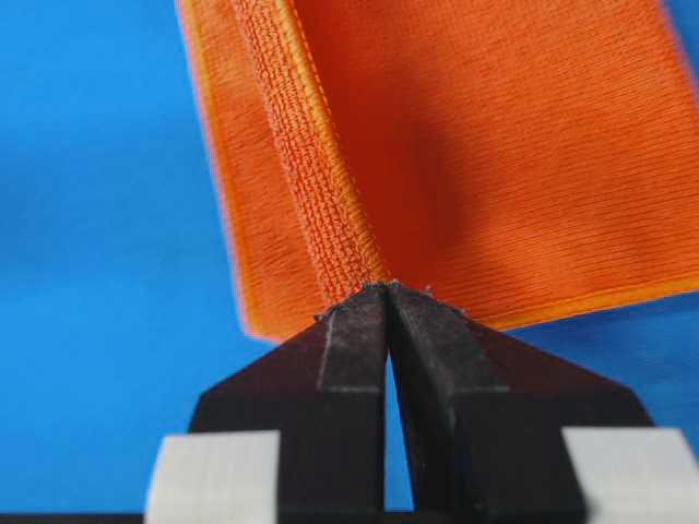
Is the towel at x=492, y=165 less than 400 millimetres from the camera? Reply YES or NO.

YES

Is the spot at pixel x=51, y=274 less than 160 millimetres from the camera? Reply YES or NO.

NO

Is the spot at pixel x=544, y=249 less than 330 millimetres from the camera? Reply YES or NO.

YES

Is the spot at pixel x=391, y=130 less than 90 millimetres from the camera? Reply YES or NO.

NO

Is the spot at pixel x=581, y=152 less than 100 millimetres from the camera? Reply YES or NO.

NO

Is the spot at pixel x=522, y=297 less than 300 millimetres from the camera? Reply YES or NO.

YES

